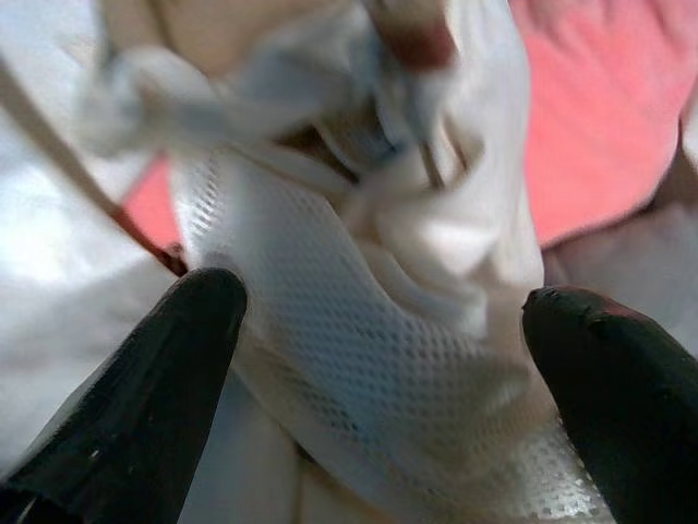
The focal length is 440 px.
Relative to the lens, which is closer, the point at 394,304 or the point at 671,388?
the point at 671,388

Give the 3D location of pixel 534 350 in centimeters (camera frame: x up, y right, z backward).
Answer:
(-2.1, 4.1, -9.7)

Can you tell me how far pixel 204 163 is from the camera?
0.366ft

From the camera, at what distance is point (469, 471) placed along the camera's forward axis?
0.297 ft

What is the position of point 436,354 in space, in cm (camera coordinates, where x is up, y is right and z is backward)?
(-2.0, 1.8, -8.9)

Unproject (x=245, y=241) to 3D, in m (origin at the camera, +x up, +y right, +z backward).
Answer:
(0.004, -0.025, -0.106)

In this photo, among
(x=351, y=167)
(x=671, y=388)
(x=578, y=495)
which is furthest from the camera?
(x=351, y=167)

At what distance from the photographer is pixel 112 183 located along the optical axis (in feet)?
0.43

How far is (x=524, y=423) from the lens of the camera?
0.09 m

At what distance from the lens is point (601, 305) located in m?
0.08

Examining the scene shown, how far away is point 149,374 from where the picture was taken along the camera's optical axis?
6.4cm

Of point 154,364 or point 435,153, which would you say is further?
point 435,153

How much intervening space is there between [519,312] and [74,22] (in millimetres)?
142

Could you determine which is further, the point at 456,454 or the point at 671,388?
the point at 456,454

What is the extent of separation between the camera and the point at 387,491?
0.09m

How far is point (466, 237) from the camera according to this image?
0.11 meters

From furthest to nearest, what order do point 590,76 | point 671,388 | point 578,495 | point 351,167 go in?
point 590,76
point 351,167
point 578,495
point 671,388

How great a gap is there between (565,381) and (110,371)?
0.265ft

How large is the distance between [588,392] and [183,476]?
0.07 meters

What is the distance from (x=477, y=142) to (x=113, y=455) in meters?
0.09

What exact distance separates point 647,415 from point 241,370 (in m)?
0.08

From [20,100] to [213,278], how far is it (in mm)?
82

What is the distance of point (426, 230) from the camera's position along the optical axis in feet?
0.34
